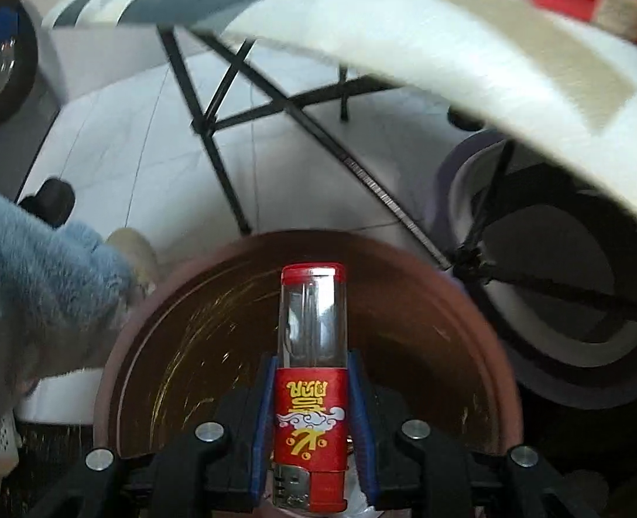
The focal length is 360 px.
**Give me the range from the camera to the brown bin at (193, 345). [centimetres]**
about 25 centimetres

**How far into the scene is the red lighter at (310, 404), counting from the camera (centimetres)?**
about 10 centimetres

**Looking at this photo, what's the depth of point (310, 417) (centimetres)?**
about 10 centimetres

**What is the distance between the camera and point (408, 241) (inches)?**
about 25 inches

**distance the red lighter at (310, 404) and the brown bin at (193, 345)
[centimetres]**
about 17 centimetres

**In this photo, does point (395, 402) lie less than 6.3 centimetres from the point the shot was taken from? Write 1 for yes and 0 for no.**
0

